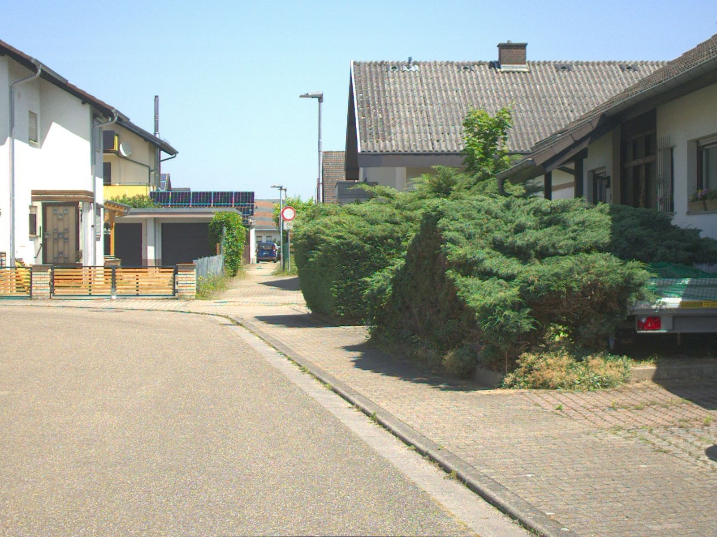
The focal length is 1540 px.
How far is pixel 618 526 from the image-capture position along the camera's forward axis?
821cm

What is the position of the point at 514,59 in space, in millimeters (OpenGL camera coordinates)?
(4962, 6635, -49067)

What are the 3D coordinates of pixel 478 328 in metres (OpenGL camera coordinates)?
(1.31, -0.65, -16.77)

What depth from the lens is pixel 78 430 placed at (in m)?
12.3

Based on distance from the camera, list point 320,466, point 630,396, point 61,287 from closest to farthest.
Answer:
point 320,466 → point 630,396 → point 61,287

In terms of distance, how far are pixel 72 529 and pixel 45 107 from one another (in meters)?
38.9

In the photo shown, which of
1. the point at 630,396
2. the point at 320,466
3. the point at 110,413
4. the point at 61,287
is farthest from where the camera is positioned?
the point at 61,287

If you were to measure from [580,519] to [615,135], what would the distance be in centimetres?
1995

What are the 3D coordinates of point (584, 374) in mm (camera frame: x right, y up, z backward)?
(2223, -1038, -15169)

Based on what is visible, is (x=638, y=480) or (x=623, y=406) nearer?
(x=638, y=480)

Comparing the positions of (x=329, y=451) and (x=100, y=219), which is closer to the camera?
(x=329, y=451)

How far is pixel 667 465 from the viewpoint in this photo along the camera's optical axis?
33.8 ft

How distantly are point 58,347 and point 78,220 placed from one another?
2657cm

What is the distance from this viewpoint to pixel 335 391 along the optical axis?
1613 cm

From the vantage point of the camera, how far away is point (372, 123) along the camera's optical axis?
149 feet

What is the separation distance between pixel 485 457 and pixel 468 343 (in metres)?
6.44

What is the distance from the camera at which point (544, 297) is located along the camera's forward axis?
15204mm

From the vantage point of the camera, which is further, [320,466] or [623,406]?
[623,406]

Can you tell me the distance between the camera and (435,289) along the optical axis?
18.6 metres

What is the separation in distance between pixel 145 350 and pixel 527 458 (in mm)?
10749

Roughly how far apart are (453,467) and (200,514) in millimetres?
2482

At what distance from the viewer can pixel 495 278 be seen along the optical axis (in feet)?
54.4

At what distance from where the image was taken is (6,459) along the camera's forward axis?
1074cm
